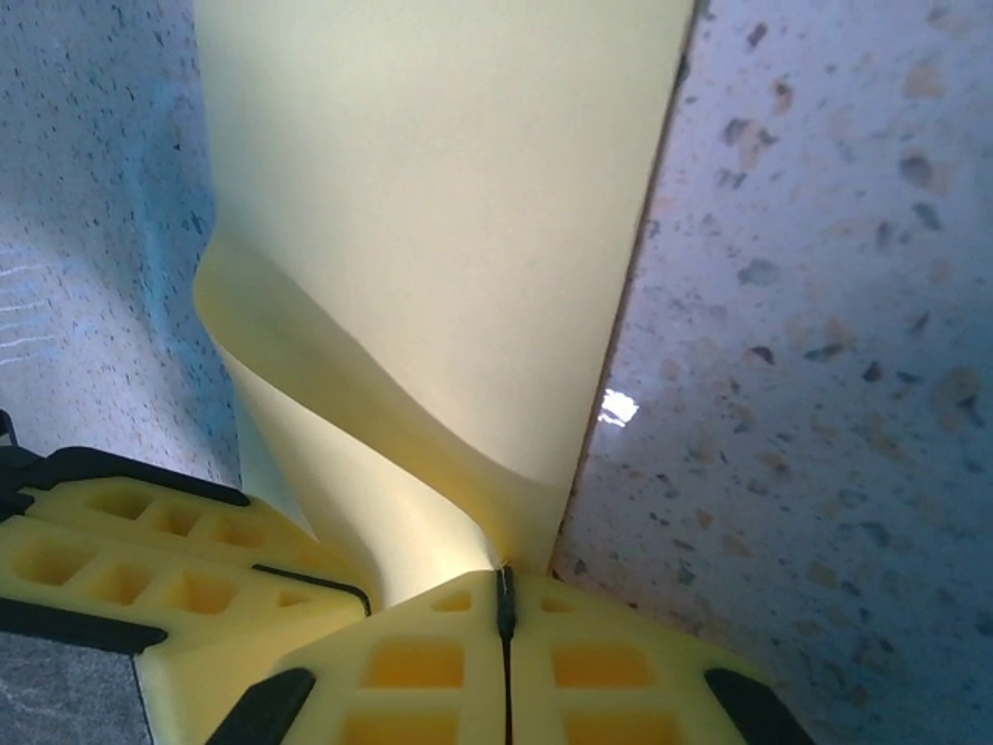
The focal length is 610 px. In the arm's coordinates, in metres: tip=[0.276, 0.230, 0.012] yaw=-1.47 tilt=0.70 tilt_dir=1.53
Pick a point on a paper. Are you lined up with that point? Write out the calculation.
Paper: at (450, 202)
Going straight down, the gripper lands at: (529, 585)
Gap right in the image: about -0.012 m
Gap up in the image: about 0.059 m
Image right, in the arm's axes = (cos(yaw), sin(yaw)) = (cos(-1.47), sin(-1.47)) = (0.101, -0.995)
Image up, in the arm's axes = (-sin(yaw), cos(yaw)) = (0.995, 0.101)
Move = gap right * image right + gap up * image up = -0.012 * (0.101, -0.995) + 0.059 * (0.995, 0.101) = (0.057, 0.018) m
Target = tip + move = (0.276, 0.230) + (0.057, 0.018) = (0.333, 0.248) m
Length of the move = sqrt(0.057^2 + 0.018^2) = 0.060 m
Lined up (within 0.02 m)? 0.060 >= 0.02, so no
